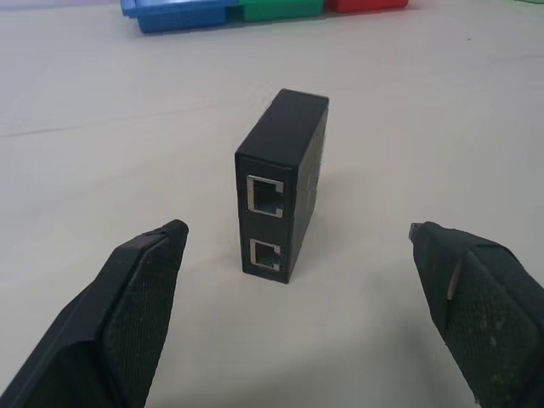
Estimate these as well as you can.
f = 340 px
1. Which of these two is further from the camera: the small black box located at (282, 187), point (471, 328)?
The small black box located at (282, 187) is more distant.
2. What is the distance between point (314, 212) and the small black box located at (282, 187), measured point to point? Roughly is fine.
Approximately 6 cm.
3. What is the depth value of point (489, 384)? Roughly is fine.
7 cm from the camera.
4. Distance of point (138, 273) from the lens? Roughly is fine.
7 cm, roughly.
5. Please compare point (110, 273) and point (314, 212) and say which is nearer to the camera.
Point (110, 273).
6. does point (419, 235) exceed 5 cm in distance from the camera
yes
